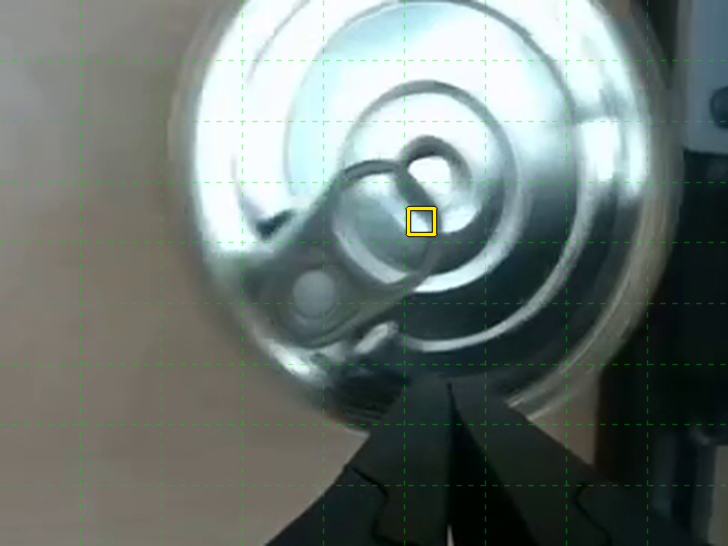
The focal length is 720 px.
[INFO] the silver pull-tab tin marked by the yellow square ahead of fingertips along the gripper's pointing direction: 2.0 cm
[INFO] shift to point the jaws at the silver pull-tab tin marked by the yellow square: left: 0.4 cm, then up: 2.3 cm
